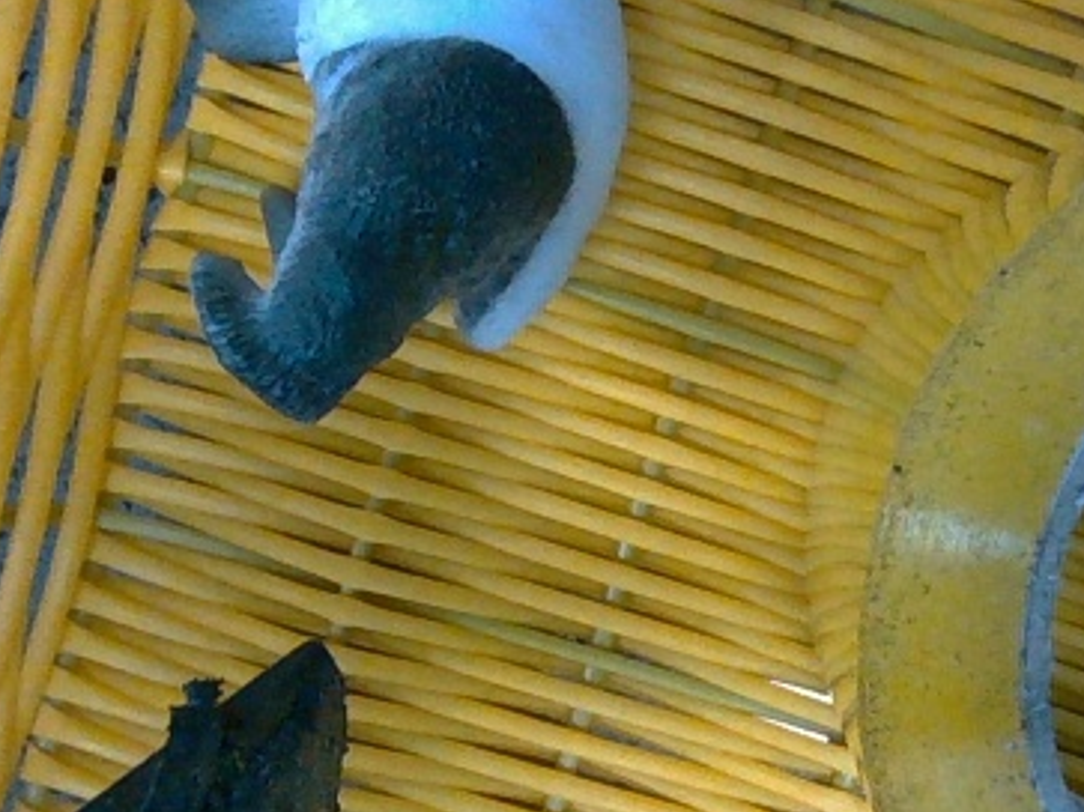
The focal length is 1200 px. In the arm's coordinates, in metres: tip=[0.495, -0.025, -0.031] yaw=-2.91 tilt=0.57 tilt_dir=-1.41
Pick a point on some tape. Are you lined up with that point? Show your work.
Tape: pixel (948, 640)
Where the gripper would land: (839, 688)
Offset right in the image ≈ 0.009 m
Offset up in the image ≈ 0.005 m
Image right, in the arm's axes = (cos(yaw), sin(yaw)) = (cos(-2.91), sin(-2.91)) = (-0.973, -0.230)
Image up, in the arm's axes = (-sin(yaw), cos(yaw)) = (0.230, -0.973)
Move = offset right · image right + offset up · image up = 0.009 · (-0.973, -0.230) + 0.005 · (0.230, -0.973) = (-0.008, -0.007) m
New position = tip + move = (0.495, -0.025) + (-0.008, -0.007) = (0.487, -0.032) m
Length of the move = √((-0.008)² + (-0.007)²) = 0.011 m
Lined up (within 0.02 m)? 0.011 < 0.02, so yes
